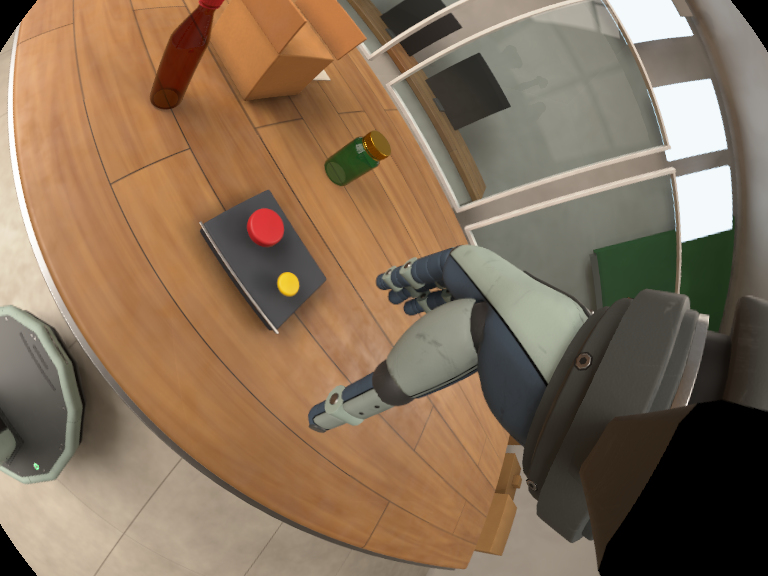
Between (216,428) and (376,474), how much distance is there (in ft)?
1.114

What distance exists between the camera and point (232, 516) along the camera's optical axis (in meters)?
0.752

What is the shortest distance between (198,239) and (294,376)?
24.8 centimetres

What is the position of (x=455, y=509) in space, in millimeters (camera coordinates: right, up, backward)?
(234, -725, -660)

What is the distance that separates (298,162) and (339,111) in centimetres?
26.0

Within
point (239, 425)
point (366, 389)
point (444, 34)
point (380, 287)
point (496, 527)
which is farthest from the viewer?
point (444, 34)

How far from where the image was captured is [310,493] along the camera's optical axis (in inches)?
13.65

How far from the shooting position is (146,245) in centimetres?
24.9

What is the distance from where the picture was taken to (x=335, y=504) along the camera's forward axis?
37.3cm

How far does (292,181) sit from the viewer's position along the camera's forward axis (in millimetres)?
457

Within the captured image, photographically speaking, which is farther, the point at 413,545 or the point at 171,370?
the point at 413,545

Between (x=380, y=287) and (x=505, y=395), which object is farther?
(x=380, y=287)

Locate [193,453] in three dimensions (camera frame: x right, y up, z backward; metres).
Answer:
(-0.242, -0.211, -0.240)

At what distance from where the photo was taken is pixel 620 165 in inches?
54.28

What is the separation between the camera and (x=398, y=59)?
1.175 meters

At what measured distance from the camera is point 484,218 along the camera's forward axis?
2.223 meters

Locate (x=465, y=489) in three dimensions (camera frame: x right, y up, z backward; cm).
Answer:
(28.1, -69.4, -72.7)

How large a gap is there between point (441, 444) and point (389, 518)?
266mm

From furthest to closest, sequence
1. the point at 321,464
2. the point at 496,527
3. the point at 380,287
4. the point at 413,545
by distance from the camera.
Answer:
1. the point at 496,527
2. the point at 413,545
3. the point at 321,464
4. the point at 380,287

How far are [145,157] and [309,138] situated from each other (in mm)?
343

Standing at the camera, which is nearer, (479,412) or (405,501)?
(405,501)

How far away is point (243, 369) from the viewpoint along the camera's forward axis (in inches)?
12.95

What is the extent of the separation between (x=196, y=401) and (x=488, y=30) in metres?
1.217
